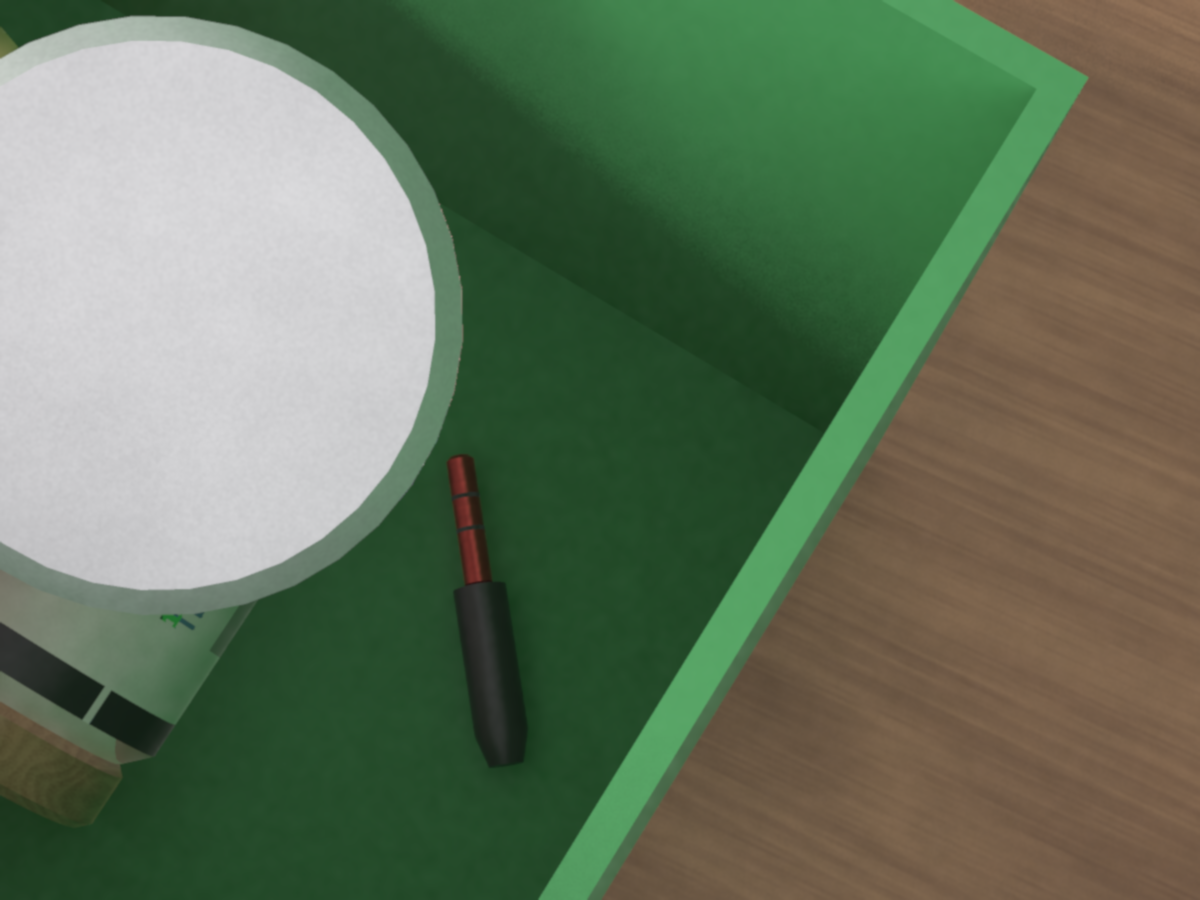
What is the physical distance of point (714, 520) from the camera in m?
0.485

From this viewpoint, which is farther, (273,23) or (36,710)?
(273,23)

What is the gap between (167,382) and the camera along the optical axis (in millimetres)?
302

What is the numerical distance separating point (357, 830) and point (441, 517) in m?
0.072

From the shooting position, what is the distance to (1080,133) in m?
0.507

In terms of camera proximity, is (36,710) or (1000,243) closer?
(36,710)

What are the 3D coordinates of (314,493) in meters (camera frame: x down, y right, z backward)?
(0.006, -0.040, -0.305)

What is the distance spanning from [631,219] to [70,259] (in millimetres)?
151

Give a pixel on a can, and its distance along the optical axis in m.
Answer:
[207,316], 0.303 m

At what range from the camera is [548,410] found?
490mm

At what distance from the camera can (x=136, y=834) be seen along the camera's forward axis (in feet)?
1.543

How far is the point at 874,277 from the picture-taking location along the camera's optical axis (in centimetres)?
37.6

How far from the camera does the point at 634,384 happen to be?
0.491 metres

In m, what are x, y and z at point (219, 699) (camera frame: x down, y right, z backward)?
(0.055, -0.084, -0.477)

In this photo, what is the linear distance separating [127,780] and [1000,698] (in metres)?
0.194

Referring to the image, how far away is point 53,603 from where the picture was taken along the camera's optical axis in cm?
40.7

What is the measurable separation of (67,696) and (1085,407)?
23.5 centimetres
